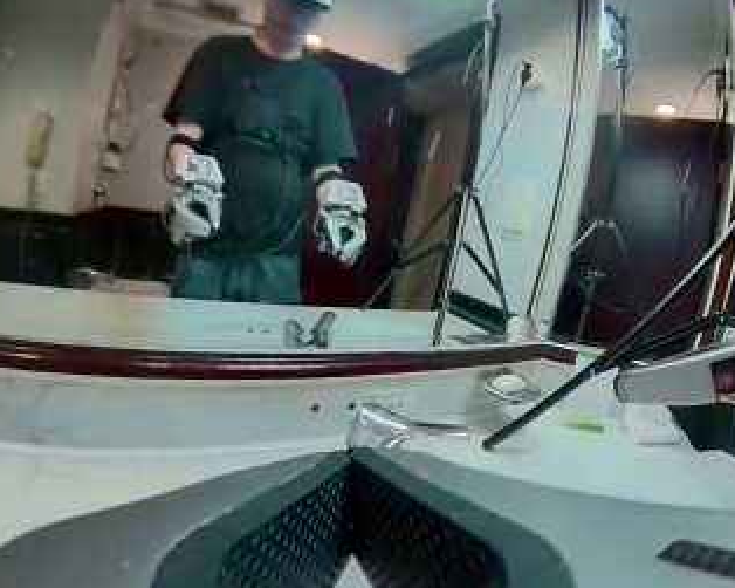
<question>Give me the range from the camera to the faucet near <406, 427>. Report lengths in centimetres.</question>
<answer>roughly 35.1 cm</answer>
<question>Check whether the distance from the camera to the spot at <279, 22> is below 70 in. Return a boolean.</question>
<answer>true</answer>
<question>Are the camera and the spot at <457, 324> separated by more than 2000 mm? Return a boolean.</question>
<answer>false</answer>
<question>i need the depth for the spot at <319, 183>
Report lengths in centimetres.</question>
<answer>roughly 94.3 cm</answer>
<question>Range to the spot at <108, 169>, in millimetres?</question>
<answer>roughly 1635 mm</answer>
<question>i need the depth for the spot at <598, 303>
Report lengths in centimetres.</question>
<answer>roughly 86.7 cm</answer>
